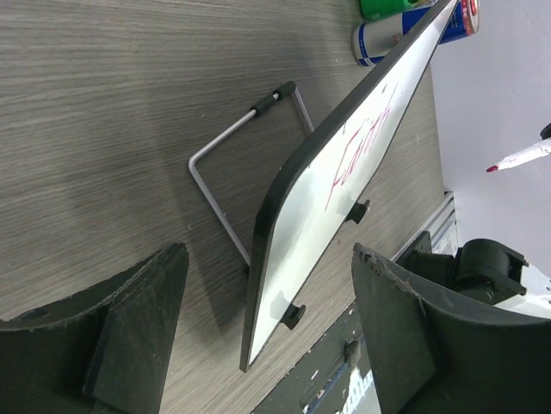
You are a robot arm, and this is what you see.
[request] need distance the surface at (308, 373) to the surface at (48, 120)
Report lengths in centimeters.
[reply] around 32.0 cm
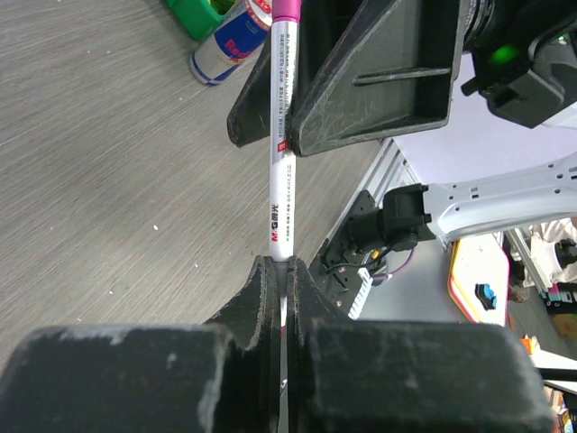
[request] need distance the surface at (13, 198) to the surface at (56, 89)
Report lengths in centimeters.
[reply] around 11.9 cm
